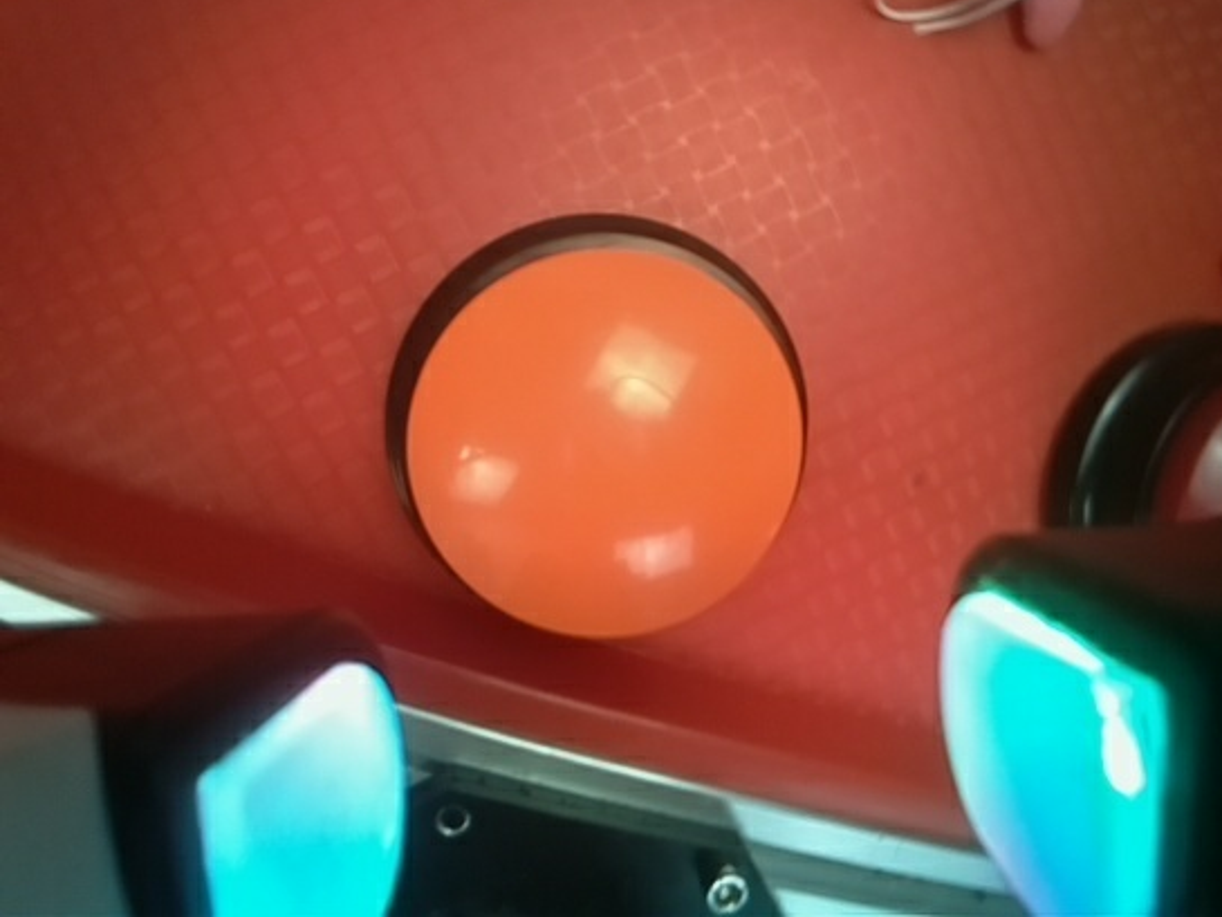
In reality, the orange button is 7.5 cm wide.
